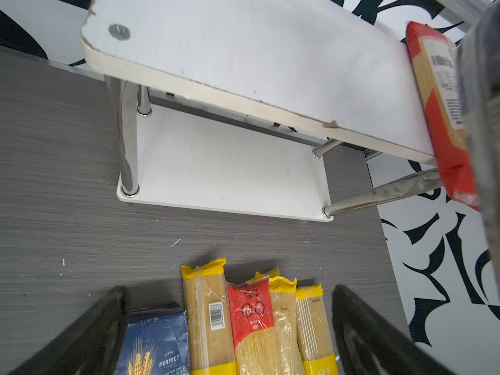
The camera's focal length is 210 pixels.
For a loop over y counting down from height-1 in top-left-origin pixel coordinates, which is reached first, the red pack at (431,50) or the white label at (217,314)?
the white label
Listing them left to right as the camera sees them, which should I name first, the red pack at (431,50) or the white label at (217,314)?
the white label
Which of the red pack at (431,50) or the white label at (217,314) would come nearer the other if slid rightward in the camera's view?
the white label
